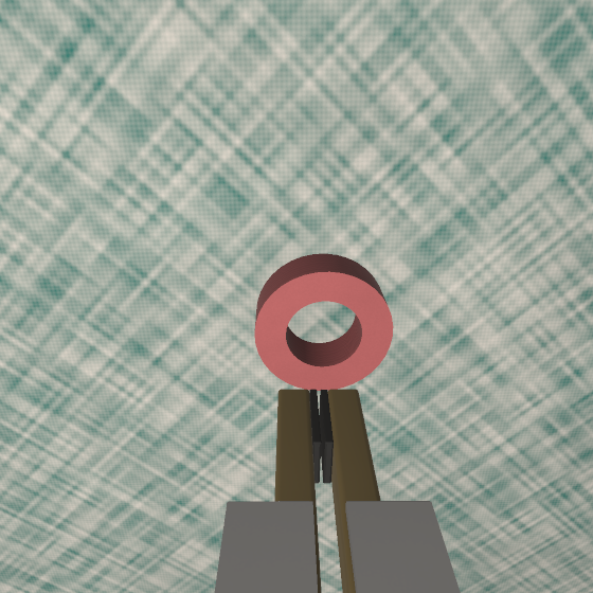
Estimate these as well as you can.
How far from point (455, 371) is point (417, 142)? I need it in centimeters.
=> 11.3 cm
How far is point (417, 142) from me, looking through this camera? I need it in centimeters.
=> 18.7 cm
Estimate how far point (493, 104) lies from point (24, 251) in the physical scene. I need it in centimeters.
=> 19.5 cm
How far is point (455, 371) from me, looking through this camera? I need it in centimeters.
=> 23.7 cm
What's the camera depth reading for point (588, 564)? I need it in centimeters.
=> 31.1 cm
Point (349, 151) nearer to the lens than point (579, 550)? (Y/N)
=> Y
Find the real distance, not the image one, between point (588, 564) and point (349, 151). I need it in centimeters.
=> 30.8 cm
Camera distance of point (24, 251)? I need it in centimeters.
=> 20.1 cm
